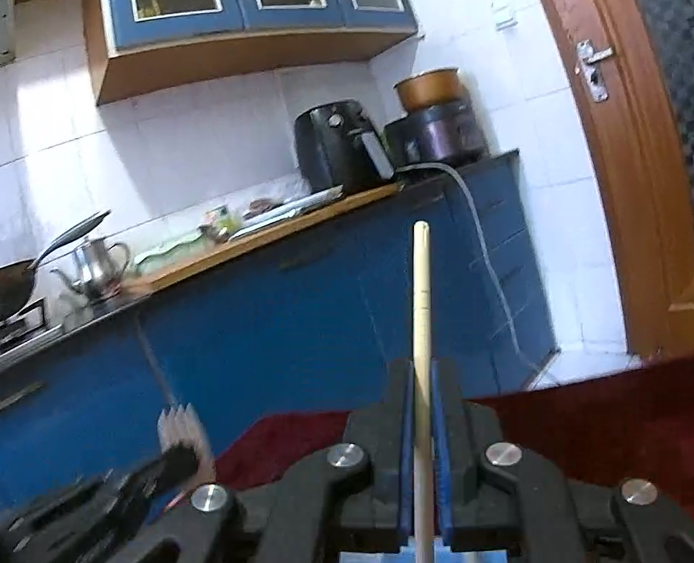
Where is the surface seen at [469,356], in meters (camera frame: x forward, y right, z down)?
(1.213, 0.343, 0.216)

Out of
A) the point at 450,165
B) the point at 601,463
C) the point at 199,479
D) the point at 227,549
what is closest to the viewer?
the point at 227,549

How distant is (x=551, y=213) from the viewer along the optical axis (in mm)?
1358

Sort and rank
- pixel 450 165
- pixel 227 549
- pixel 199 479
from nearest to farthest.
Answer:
pixel 227 549
pixel 199 479
pixel 450 165

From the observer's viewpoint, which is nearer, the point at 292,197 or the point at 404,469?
the point at 404,469

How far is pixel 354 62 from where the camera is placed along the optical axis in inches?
64.11

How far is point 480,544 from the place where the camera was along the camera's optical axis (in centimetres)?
6.4

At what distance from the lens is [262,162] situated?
1386 mm

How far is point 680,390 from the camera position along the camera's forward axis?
296 mm

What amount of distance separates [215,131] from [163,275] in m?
0.759

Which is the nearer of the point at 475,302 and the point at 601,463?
the point at 601,463

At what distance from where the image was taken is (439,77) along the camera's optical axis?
4.174 feet

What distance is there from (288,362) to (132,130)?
83.2 cm

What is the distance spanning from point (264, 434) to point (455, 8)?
1.454 meters

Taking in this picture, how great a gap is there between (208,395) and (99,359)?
210 mm

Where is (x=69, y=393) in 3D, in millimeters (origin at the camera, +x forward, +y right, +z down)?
(610, -465, 187)

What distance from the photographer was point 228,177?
131.8cm

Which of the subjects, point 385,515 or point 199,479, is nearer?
point 385,515

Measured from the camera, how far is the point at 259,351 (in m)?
0.828

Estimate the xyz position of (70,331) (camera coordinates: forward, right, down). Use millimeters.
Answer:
(594, -439, 82)

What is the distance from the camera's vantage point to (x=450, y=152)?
4.286 ft

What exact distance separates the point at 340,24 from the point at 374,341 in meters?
0.954

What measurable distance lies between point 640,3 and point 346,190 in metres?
0.985
